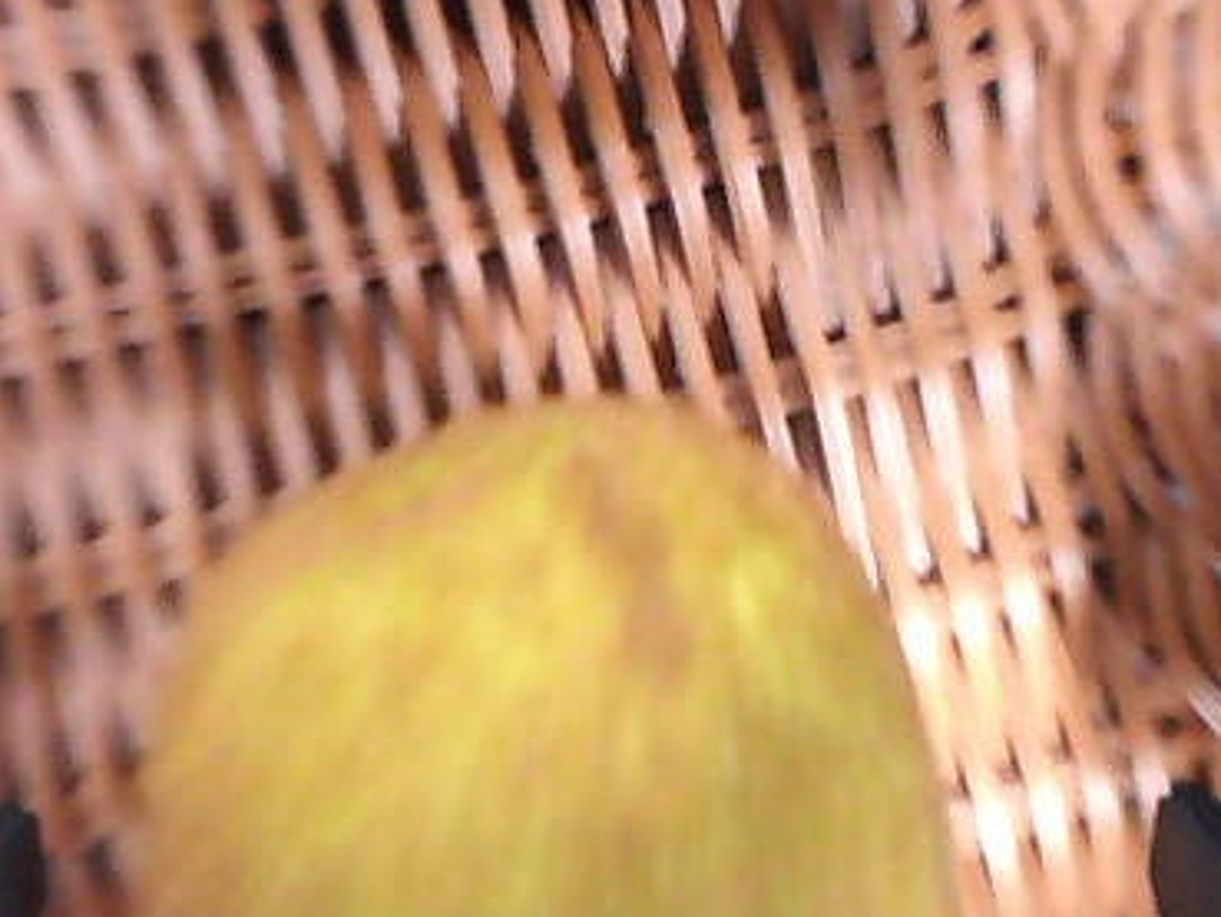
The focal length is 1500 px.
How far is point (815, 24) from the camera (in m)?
0.131
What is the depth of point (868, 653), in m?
0.103
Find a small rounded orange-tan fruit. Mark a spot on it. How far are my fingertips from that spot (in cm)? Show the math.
Where the fingertips would meet: at (616, 837), depth: about 12.3 cm
Small rounded orange-tan fruit: at (567, 842), depth: about 9.0 cm
Forward = object depth - fingertip depth = 9.0 - 12.3 = -3.3 cm
Right of the fingertips: about -0.3 cm
Down from the fingertips: about -0.8 cm
Total distance = sqrt(forward^2 + right^2 + down^2) = sqrt((-3.3)^2 + (-0.3)^2 + (-0.8)^2) = 3.4 cm
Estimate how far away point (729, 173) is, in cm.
13.3
